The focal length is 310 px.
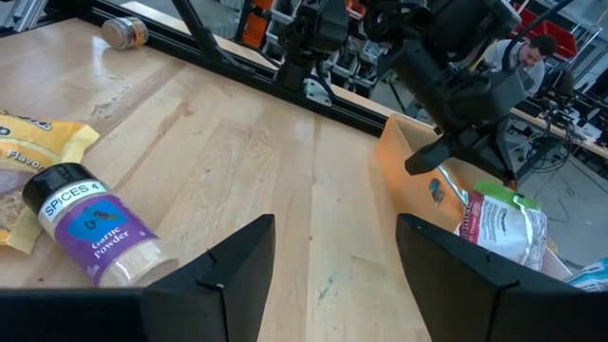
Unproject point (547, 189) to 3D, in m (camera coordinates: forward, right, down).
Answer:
(3.286, 2.637, 0.189)

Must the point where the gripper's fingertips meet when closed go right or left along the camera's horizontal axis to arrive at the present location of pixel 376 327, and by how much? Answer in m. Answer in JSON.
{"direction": "right", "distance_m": 0.054}

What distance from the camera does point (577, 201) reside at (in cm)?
336.4

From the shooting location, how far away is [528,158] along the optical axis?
8.710 ft

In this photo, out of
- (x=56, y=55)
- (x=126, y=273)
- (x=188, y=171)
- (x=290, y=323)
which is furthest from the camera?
(x=56, y=55)

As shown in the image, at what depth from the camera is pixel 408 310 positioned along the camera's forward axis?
303 millimetres

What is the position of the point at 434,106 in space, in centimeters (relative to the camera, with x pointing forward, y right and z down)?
(36.5, 15.5, -7.8)

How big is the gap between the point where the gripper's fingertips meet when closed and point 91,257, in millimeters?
170

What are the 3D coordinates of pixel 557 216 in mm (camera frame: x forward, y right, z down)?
(2866, 2392, 418)

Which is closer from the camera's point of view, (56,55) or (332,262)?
(332,262)

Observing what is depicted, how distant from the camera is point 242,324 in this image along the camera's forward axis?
0.231 feet

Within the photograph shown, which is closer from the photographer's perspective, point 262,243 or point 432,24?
point 262,243

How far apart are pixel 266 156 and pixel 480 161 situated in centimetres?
26.9

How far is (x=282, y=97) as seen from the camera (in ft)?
1.809

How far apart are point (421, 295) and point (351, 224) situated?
0.282 m

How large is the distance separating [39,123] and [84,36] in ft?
0.947

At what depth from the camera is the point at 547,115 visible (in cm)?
211.4

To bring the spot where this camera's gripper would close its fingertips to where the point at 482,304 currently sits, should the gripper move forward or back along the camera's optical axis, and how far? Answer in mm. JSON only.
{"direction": "back", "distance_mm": 47}

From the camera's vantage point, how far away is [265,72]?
1.879ft

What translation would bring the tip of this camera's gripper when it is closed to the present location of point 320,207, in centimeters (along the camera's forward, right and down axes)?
(26.0, 0.8, 2.4)

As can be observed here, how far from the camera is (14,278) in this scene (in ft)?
0.641

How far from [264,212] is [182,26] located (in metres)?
0.467

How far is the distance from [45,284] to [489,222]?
0.356 m

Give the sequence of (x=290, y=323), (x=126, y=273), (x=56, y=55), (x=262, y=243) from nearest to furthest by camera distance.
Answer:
(x=262, y=243)
(x=126, y=273)
(x=290, y=323)
(x=56, y=55)

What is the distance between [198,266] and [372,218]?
347 mm

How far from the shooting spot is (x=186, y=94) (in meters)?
0.443

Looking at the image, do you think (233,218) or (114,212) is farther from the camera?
(233,218)
